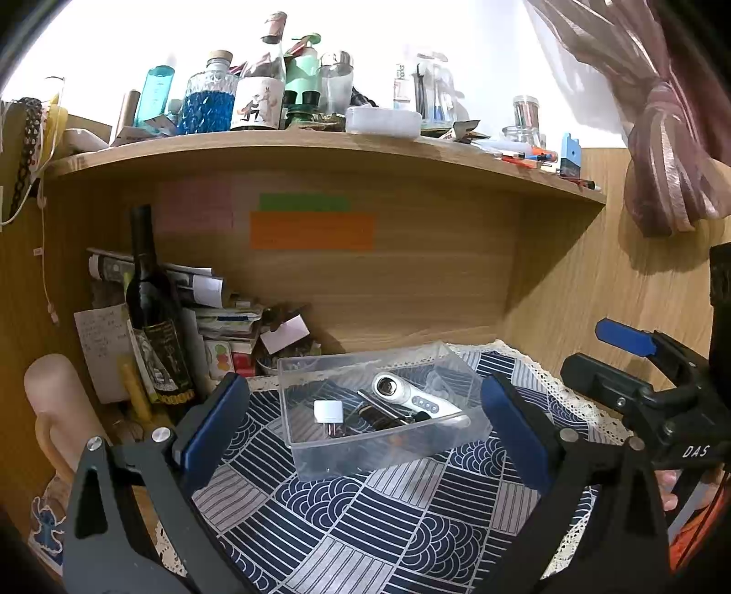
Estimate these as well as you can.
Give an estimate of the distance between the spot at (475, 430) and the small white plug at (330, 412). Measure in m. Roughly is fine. 0.19 m
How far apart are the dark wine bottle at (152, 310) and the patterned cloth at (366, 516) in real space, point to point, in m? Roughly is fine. 0.32 m
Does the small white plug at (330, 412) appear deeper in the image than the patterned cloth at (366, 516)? Yes
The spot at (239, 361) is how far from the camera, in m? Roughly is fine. 0.37 m
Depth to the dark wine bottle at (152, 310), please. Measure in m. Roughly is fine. 0.25 m
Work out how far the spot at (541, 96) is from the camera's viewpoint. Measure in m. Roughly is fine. 0.41 m
